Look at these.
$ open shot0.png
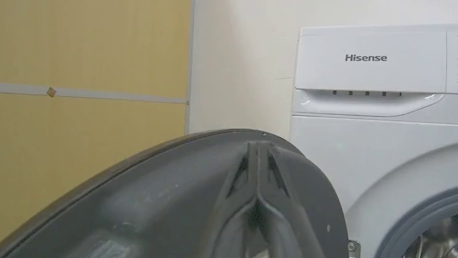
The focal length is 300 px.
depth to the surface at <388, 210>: 0.401 meters
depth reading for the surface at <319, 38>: 0.434 meters
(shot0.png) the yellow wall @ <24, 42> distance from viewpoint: 0.660 meters
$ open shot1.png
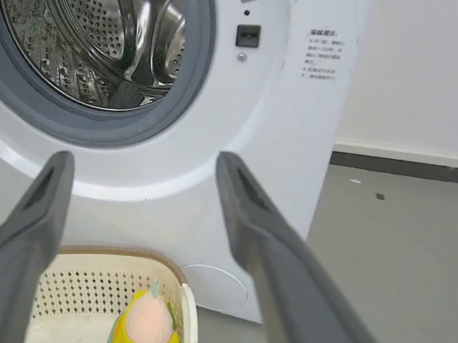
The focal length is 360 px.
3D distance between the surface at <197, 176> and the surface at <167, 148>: 0.053 meters
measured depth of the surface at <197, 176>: 0.462 meters
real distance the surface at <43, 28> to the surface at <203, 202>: 0.500 meters
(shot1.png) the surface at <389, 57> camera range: 0.838 meters
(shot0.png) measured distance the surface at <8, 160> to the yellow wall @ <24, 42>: 0.242 meters
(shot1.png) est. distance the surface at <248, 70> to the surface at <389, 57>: 0.572 meters
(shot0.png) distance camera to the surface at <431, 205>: 0.375 meters
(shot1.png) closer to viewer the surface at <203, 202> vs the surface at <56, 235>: the surface at <56, 235>
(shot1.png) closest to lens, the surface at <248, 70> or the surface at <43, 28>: the surface at <248, 70>
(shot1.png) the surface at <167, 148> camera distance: 0.455 meters
